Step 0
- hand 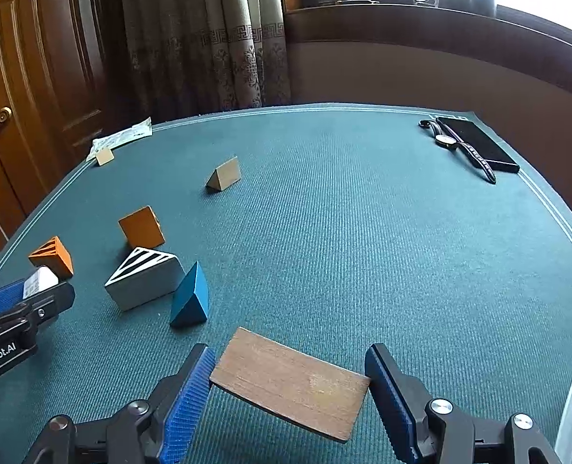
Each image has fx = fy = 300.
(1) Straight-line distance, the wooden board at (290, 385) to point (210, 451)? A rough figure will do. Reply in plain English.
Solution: I get 70 mm.
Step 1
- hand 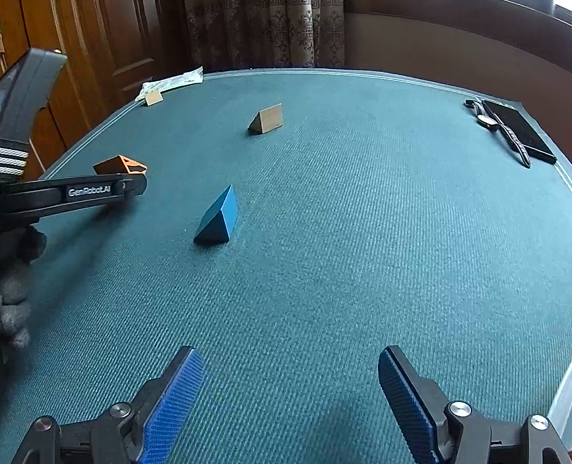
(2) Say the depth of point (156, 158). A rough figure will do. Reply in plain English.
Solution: 309 mm.
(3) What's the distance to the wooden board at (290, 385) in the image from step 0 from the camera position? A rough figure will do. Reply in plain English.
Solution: The wooden board at (290, 385) in the image from step 0 sits about 98 mm away.
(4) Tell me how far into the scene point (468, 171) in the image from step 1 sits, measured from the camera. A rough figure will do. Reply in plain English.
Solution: 243 mm or so.
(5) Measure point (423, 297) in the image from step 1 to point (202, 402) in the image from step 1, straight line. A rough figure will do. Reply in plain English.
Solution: I get 133 mm.
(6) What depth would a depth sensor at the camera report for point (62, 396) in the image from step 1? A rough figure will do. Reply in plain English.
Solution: It's 123 mm away.
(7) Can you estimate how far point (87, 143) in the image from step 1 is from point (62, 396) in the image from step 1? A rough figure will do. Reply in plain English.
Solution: Somewhere around 421 mm.
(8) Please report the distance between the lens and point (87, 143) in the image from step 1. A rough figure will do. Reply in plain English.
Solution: Estimated at 401 mm.
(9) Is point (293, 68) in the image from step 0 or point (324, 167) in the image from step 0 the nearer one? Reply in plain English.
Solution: Point (324, 167) in the image from step 0.
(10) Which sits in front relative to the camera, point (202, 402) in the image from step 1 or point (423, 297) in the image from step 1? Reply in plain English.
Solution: It looks like point (202, 402) in the image from step 1 is nearer.
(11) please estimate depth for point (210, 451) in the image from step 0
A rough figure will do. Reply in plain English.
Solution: The camera is 115 mm from point (210, 451) in the image from step 0.
